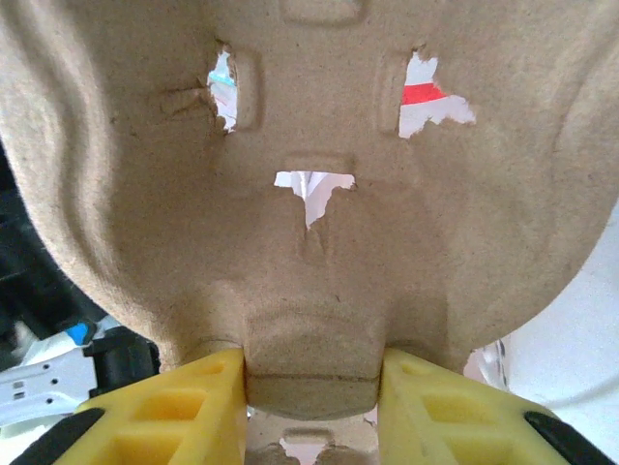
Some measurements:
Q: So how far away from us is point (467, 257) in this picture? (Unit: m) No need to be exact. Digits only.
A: 0.09
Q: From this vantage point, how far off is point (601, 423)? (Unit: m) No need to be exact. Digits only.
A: 0.35
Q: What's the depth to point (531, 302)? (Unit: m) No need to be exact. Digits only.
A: 0.08
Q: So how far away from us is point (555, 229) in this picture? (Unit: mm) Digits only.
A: 71
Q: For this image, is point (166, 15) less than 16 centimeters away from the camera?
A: Yep
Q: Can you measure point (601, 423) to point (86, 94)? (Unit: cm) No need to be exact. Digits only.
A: 46
